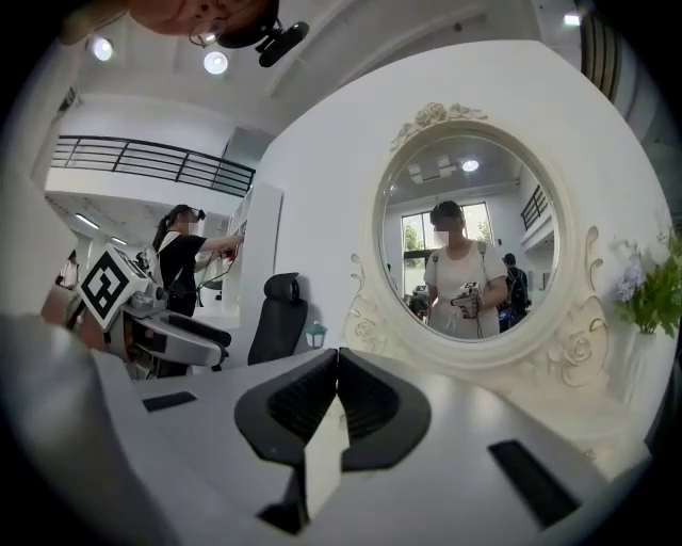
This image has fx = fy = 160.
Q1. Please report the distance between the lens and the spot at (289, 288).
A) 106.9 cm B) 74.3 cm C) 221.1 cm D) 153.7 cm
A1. B

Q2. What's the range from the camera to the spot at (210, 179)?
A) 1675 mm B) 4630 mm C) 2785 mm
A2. C

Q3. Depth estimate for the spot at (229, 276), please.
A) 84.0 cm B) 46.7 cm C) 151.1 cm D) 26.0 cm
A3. C

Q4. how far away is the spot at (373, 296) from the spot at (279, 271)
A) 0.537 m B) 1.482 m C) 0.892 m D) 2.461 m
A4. C

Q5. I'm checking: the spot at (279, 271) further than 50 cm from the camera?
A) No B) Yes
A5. B

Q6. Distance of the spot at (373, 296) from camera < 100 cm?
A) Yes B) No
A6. A

